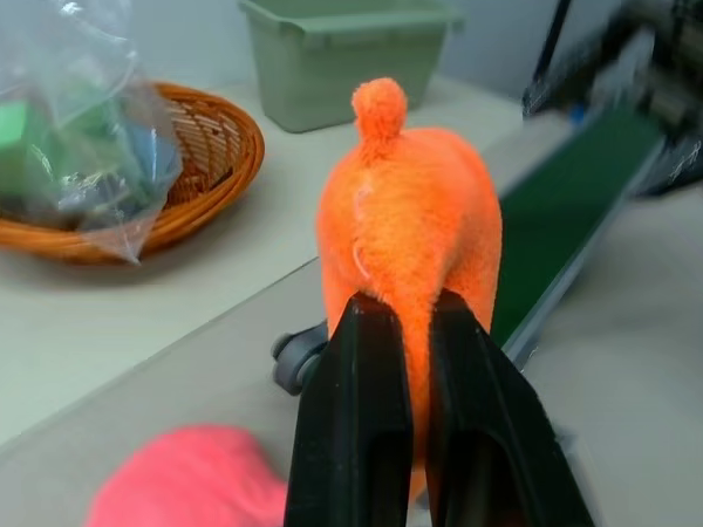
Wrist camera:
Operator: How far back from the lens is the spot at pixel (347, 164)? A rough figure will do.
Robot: 9cm.
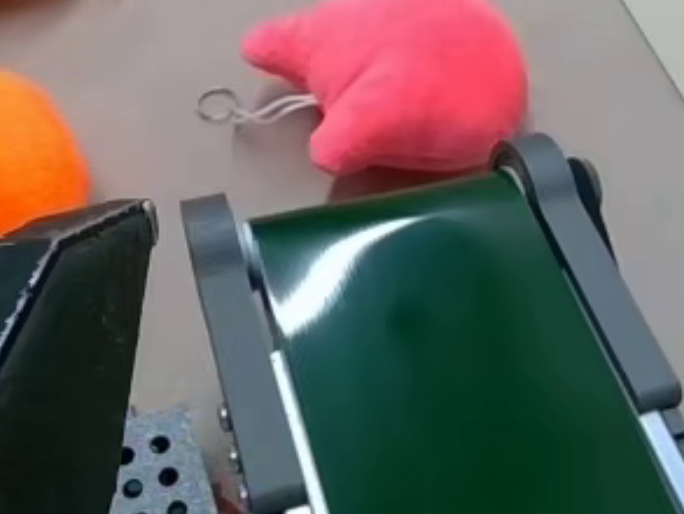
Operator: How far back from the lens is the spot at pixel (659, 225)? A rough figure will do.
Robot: 33cm.
